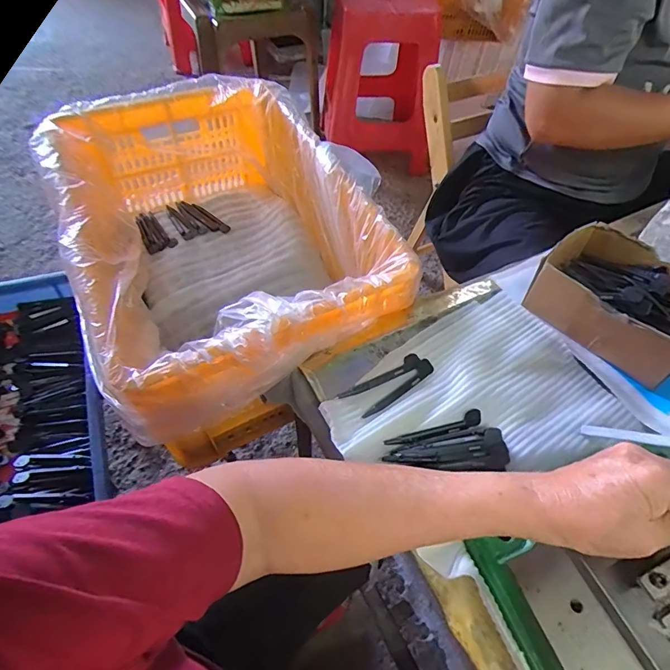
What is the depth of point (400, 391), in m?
0.434
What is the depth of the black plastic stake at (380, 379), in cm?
44.6
